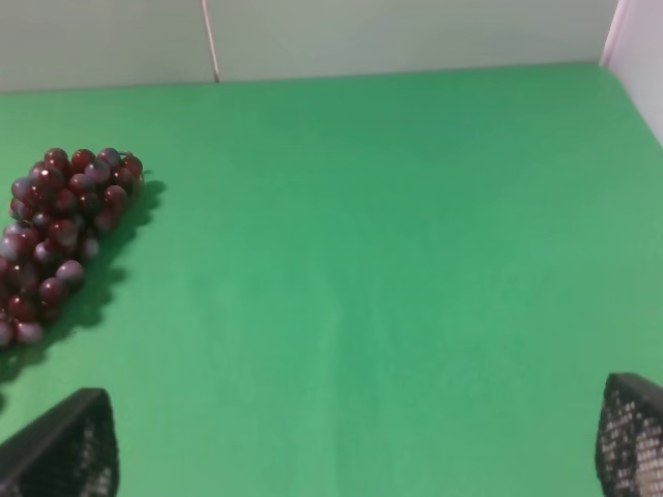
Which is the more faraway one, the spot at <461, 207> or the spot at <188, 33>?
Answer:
The spot at <188, 33>
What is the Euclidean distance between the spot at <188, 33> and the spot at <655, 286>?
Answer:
Around 0.477 meters
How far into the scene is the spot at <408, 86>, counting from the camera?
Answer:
Around 0.658 meters
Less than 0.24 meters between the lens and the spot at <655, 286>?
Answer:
No
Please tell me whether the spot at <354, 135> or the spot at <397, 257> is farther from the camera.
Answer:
The spot at <354, 135>
